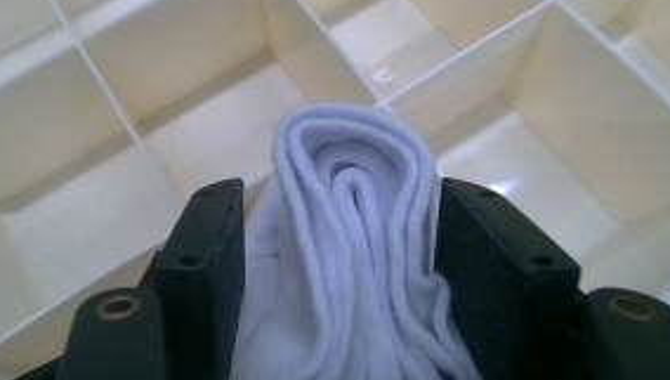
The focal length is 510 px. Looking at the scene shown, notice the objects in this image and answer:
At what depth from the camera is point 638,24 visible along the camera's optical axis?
19.1cm

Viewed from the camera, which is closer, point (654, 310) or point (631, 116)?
point (654, 310)

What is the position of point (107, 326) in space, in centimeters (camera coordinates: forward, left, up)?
(5.9, 2.7, -1.7)

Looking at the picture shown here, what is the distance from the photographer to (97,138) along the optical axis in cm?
16.6

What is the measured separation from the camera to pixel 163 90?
0.558 ft

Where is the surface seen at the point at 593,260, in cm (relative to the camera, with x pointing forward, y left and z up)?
(16.3, -7.8, -2.2)

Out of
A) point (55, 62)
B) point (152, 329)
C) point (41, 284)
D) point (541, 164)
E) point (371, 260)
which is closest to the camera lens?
point (152, 329)

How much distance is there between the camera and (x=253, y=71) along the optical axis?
18.4 cm

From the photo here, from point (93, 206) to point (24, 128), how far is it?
0.110 ft

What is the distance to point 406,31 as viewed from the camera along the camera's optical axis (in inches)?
7.57

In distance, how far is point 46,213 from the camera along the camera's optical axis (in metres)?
0.16

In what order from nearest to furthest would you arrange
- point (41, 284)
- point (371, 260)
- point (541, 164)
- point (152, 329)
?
point (152, 329)
point (371, 260)
point (41, 284)
point (541, 164)

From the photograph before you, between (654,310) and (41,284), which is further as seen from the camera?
(41,284)

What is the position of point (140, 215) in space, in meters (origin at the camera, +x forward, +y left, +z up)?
(0.163, 0.064, -0.009)

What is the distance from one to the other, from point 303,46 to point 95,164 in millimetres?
82

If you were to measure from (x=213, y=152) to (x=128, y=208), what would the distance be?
0.112ft

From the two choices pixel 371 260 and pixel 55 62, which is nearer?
pixel 371 260

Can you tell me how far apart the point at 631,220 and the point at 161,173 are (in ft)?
0.48

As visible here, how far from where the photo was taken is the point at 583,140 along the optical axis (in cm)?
16.3

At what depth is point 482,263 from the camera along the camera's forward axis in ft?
0.26

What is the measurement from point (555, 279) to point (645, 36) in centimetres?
16.2

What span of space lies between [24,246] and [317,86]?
4.28 inches

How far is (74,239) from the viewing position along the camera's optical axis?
6.29 inches
